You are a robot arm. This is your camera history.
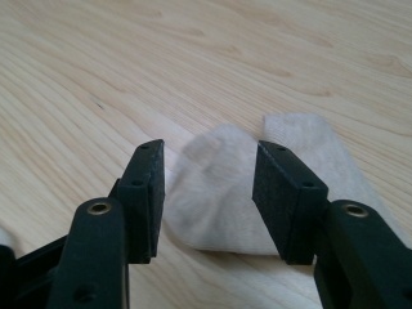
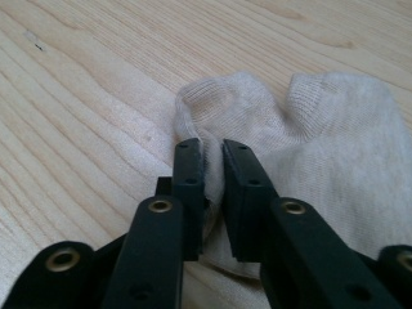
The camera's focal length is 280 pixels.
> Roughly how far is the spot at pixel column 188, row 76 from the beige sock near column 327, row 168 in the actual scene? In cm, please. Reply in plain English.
The spot at pixel column 188, row 76 and the beige sock near column 327, row 168 are 7.6 cm apart.
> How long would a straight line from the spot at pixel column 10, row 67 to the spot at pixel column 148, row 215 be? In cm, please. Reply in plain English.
Straight-line distance, the spot at pixel column 10, row 67 to the spot at pixel column 148, row 215: 11.2 cm.
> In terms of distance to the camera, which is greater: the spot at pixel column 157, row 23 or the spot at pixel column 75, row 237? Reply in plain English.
As for the spot at pixel column 157, row 23 and the spot at pixel column 75, row 237, the farther away is the spot at pixel column 157, row 23.
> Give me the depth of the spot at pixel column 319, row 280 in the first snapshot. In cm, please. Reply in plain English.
Relative to the camera, the spot at pixel column 319, row 280 in the first snapshot sits at a depth of 7.3 cm.
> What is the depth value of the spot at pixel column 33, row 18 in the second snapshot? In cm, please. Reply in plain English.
Along the camera's viewing axis, the spot at pixel column 33, row 18 in the second snapshot is 14.0 cm out.
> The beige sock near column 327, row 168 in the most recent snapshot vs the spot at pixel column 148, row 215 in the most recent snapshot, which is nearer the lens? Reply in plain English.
Out of the beige sock near column 327, row 168 in the most recent snapshot and the spot at pixel column 148, row 215 in the most recent snapshot, closest to the camera is the spot at pixel column 148, row 215 in the most recent snapshot.
